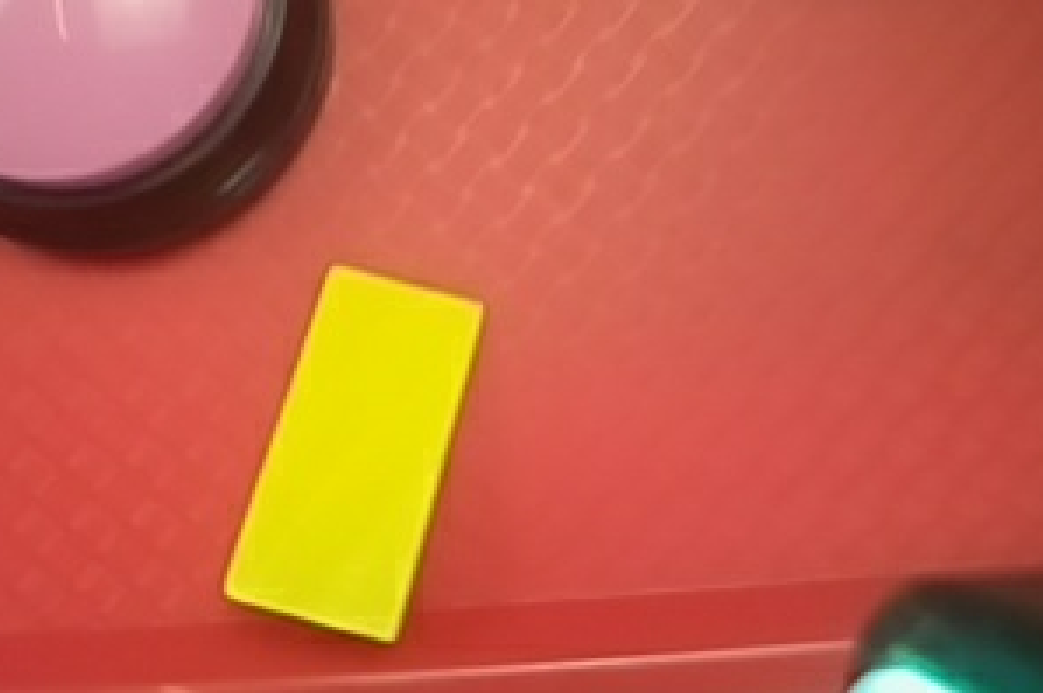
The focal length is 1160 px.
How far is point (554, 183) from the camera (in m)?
0.234
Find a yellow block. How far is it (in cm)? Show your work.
Location: (327, 554)
Edges: (278, 430), (440, 475)
Span in pixels = √((440 - 278)² + (475 - 430)²) = 168 px
Physical span ≈ 3.0 cm
Distance = focal length · physical span / span in pixels = 1160 · 3.0 / 168 = 20.7 cm
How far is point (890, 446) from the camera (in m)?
0.228
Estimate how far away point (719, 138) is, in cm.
23.4
